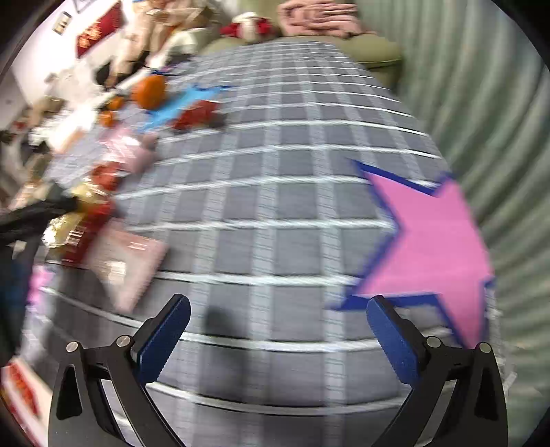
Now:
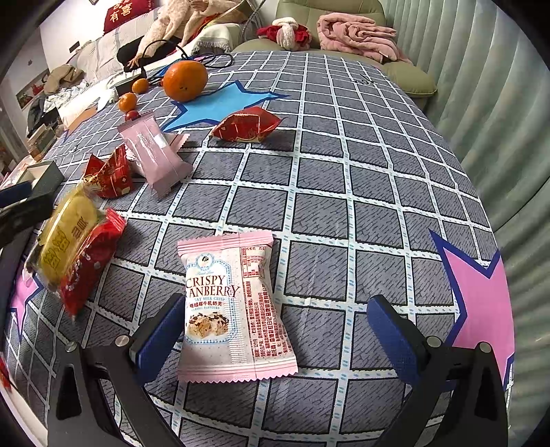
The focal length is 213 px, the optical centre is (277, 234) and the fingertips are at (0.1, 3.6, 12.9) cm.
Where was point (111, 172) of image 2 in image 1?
[102, 173]
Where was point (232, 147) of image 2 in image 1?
[189, 134]
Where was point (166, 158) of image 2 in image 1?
[143, 153]
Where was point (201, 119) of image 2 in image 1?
[167, 119]
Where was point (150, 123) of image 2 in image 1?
[127, 131]
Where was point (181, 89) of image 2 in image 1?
[147, 100]
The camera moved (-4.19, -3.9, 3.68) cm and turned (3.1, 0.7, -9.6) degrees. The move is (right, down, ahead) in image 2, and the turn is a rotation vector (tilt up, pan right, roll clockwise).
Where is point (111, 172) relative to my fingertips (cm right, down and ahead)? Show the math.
Match in image 1: (102, 173)
Lens distortion: too large to triangulate
Depth ≈ 13.7 cm
Right of the camera ≈ -14.4 cm
Down from the camera ≈ -5.4 cm
Offset = (right, down, depth) − fingertips = (-14.4, -5.4, 13.7) − (0.1, 3.6, 12.9) = (-14.5, -9.0, 0.8) cm
Between the fingers? no
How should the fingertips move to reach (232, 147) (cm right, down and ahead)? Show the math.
Match in image 1: (189, 134)
Lens distortion: too large to triangulate
Depth ≈ 17.4 cm
Right of the camera ≈ -4.0 cm
Down from the camera ≈ -7.7 cm
Offset = (right, down, depth) − fingertips = (-4.0, -7.7, 17.4) − (0.1, 3.6, 12.9) = (-4.1, -11.3, 4.5) cm
Between the fingers? no
